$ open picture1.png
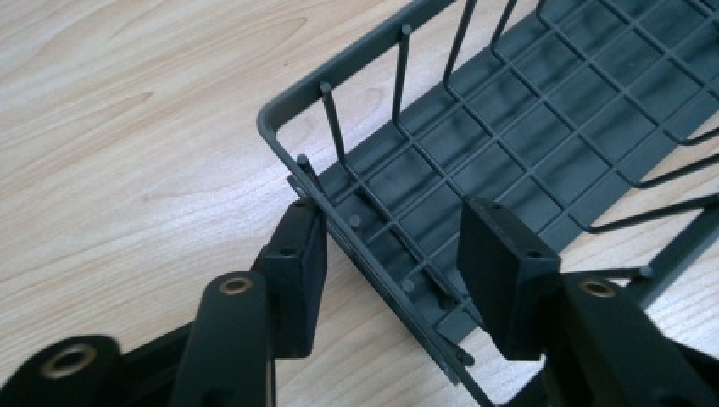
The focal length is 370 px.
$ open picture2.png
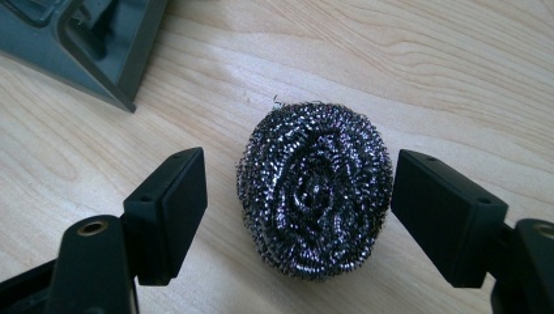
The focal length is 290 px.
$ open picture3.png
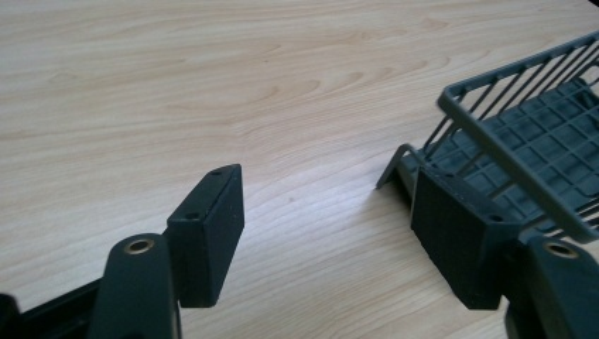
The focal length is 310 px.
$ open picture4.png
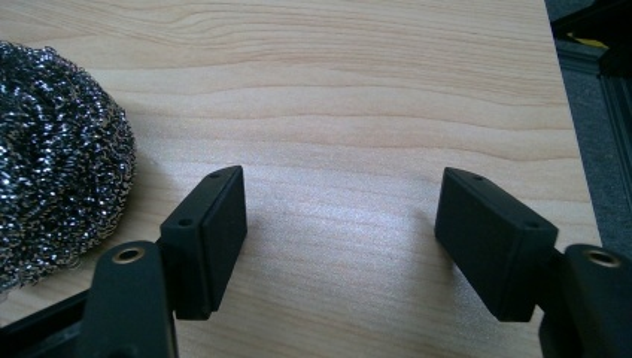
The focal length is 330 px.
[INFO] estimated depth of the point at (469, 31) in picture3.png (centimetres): 39.2
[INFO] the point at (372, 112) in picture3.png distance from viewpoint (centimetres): 28.8
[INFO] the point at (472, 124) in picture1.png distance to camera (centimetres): 19.4
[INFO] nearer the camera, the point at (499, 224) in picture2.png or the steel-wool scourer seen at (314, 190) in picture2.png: point at (499, 224) in picture2.png
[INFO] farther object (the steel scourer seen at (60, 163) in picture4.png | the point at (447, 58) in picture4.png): point at (447, 58) in picture4.png
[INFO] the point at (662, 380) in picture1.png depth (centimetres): 4.8
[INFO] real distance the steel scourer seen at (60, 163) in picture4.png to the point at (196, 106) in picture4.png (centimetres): 6.2
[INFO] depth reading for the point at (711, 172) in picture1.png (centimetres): 18.9
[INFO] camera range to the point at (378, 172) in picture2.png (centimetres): 10.1
